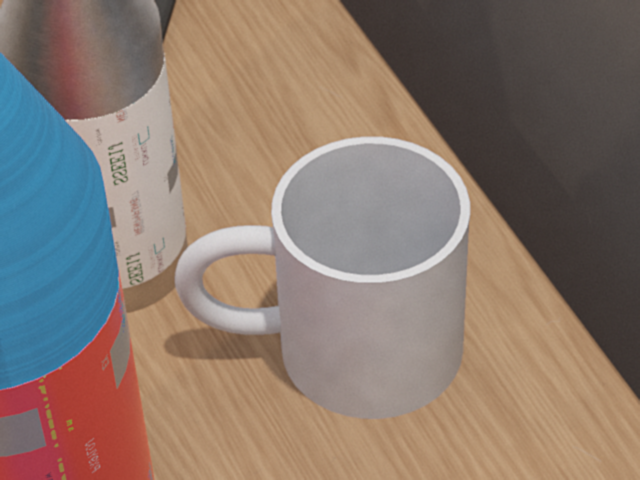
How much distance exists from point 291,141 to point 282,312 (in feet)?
0.41

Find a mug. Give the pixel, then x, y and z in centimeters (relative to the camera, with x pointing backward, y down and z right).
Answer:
(346, 317), at (-63.7, 2.7, 0.9)

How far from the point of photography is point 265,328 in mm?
683

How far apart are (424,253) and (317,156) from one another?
6.5 centimetres

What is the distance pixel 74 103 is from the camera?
63.1cm

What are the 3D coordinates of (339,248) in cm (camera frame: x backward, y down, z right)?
(-70.4, 0.3, 0.7)

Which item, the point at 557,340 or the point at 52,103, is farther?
the point at 557,340

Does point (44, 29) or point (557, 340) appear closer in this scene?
point (44, 29)

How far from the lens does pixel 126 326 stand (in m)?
0.54

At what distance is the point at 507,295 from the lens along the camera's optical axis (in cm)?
71.6

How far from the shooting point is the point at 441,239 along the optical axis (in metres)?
0.68

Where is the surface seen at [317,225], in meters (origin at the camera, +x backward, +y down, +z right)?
(-0.688, -0.005, -0.001)

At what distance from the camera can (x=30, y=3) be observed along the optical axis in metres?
0.62

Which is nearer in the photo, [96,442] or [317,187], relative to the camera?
[96,442]

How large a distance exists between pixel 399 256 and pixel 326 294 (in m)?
0.08

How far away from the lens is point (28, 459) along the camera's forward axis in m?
0.53

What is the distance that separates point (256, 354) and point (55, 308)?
8.46 inches

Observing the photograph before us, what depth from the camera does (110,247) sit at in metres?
0.51
